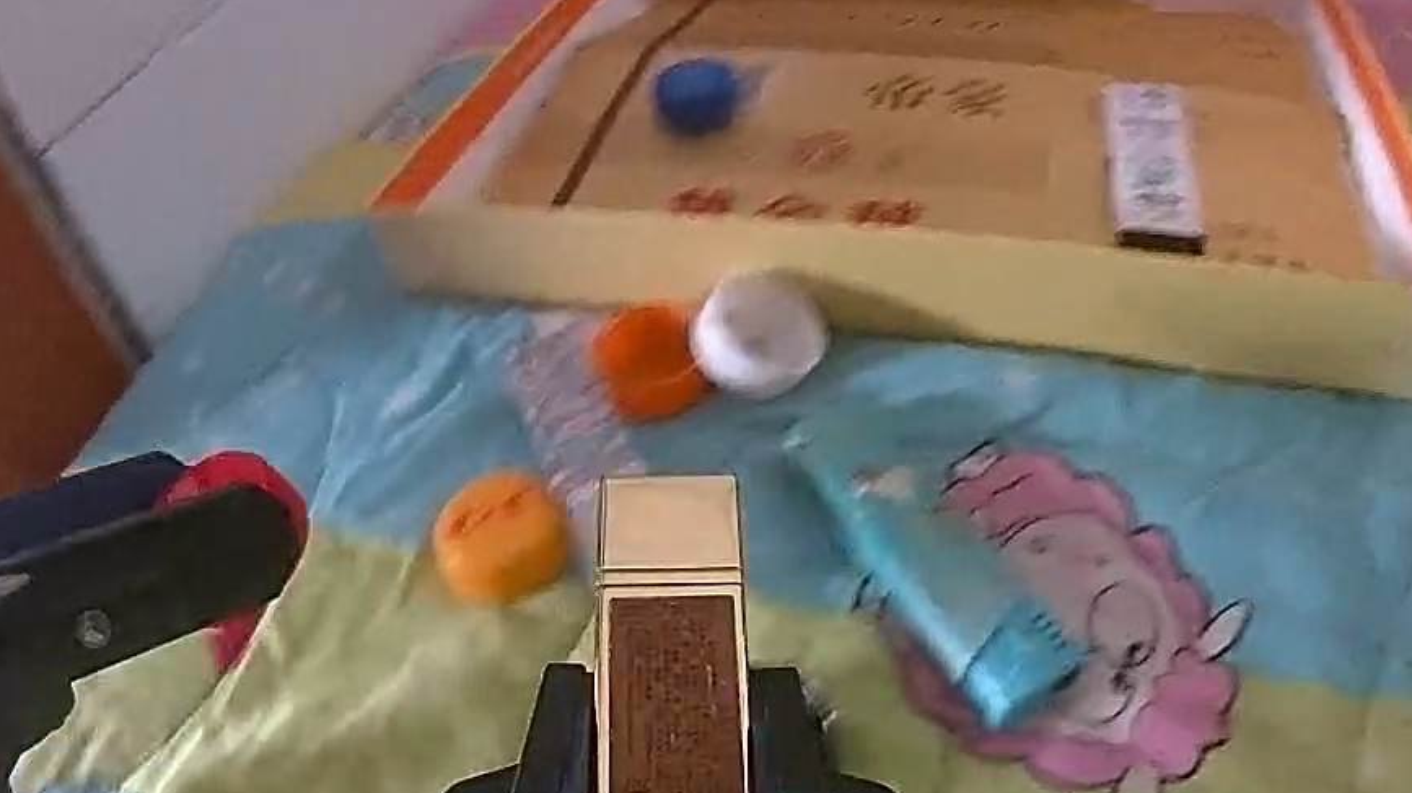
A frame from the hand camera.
Scanning this photo from bottom to top, which do you reach first, the blue cap near <692, 95> or the yellow cap near <502, 536>? Answer in JSON.
=> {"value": "the yellow cap"}
If the camera focused exactly on the yellow cap near <502, 536>, would the blue cap near <692, 95> be blurred because it lies in front of the focus or behind the focus? Answer in JSON.
=> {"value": "behind the focus"}
If you rotated this photo by 180 degrees, would the blue cap near <692, 95> be the higher of the two, compared with the yellow cap near <502, 536>? Answer in JSON.
=> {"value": "no"}
If the box near <1380, 329> slid sideways at a constant speed, which way, left or right, would get it out of the photo later? Answer in JSON.
=> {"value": "left"}
